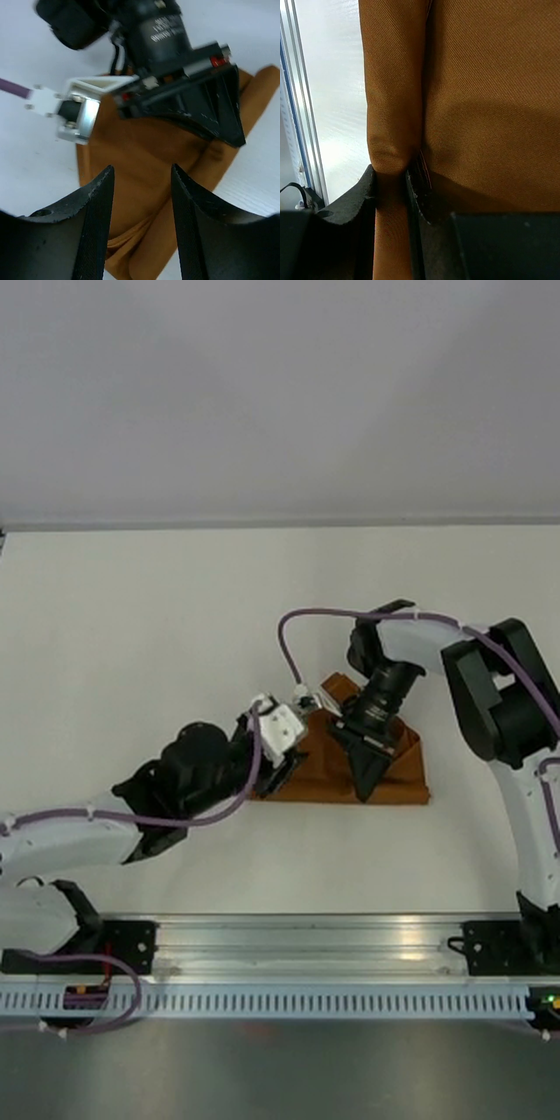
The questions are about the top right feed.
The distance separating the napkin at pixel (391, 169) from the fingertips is 2.1 cm.
